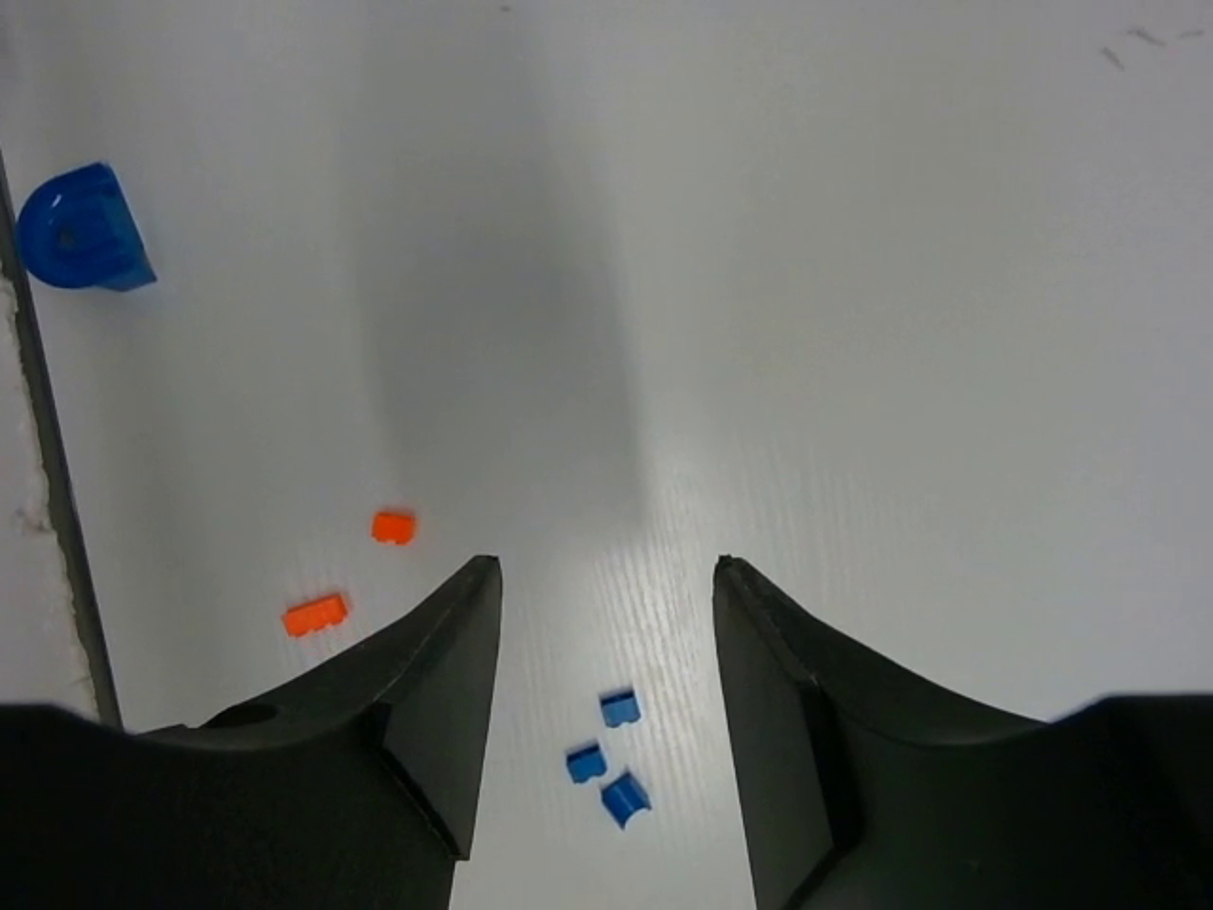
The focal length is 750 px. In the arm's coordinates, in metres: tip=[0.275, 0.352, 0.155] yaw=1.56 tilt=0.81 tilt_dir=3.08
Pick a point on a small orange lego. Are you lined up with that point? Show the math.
Small orange lego: pixel (326, 611)
Going straight down, the gripper lands at: (587, 496)
Error right in the image ≈ -0.110 m
Error up in the image ≈ -0.046 m
Image right, in the arm's axes = (cos(yaw), sin(yaw)) = (cos(1.56), sin(1.56)) = (0.011, 1.000)
Image up, in the arm's axes = (-sin(yaw), cos(yaw)) = (-1.000, 0.011)
Move = error right × image right + error up × image up = -0.110 × (0.011, 1.000) + (-0.046) × (-1.000, 0.011) = (0.045, -0.111) m
New position = tip + move = (0.275, 0.352) + (0.045, -0.111) = (0.320, 0.241) m
Length of the move = √(0.045² + (-0.111)²) = 0.120 m
Lined up (within 0.02 m)? 0.120 ≥ 0.02, so no
